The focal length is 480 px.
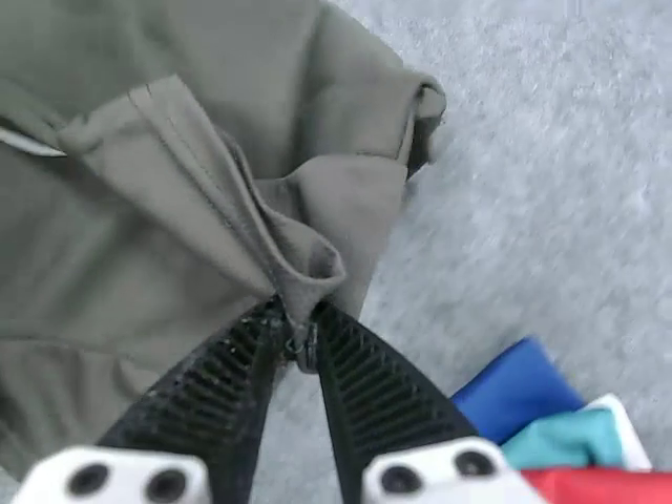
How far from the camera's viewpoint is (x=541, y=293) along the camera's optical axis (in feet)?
0.841

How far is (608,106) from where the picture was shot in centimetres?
24.6

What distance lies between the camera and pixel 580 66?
0.785 feet

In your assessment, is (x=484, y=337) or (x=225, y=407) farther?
(x=484, y=337)

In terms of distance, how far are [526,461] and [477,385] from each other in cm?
4.0

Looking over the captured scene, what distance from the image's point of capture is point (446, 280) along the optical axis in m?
0.245

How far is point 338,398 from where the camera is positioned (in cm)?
9.8

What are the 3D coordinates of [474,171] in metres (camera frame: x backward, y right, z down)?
(-0.239, 0.072, -0.036)

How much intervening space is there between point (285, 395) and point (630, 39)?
250mm

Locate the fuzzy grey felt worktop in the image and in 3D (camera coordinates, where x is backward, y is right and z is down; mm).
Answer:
(546,210), at (-249, 113, -18)

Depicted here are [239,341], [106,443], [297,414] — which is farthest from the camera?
[297,414]

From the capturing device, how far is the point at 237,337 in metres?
0.112

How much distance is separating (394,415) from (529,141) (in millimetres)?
194

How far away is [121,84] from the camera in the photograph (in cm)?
20.4

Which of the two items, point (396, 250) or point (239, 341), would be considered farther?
point (396, 250)

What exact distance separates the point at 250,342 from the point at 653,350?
0.265m

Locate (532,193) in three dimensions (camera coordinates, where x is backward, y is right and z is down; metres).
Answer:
(-0.246, 0.105, -0.026)

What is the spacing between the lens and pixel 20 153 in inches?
7.88
